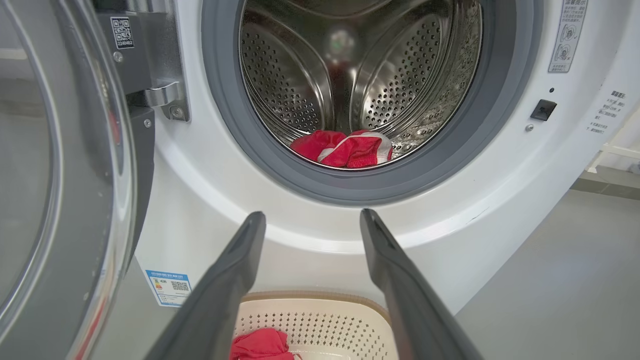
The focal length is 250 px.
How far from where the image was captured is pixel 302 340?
1.319 ft

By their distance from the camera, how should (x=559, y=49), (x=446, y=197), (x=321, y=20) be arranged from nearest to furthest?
1. (x=559, y=49)
2. (x=446, y=197)
3. (x=321, y=20)

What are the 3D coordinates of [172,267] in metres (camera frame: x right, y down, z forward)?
(-0.216, 0.142, 0.363)

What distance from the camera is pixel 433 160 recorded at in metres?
0.294

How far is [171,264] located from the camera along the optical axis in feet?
1.180

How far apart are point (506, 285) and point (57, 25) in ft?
2.815

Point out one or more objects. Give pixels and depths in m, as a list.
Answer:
- steel drum (350, 70): 0.504 m

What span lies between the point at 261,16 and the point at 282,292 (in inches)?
19.02

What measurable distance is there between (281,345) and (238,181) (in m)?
0.265

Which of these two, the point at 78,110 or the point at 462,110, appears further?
the point at 462,110

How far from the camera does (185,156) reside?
0.889ft

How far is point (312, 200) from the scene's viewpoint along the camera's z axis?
0.316m

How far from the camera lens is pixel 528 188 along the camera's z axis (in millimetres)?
283

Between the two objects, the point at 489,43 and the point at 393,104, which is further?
the point at 393,104

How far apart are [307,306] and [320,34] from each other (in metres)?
0.479

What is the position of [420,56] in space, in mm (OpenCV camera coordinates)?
(208, -235, 490)

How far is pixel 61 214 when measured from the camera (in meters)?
0.144

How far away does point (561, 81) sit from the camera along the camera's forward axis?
9.06 inches
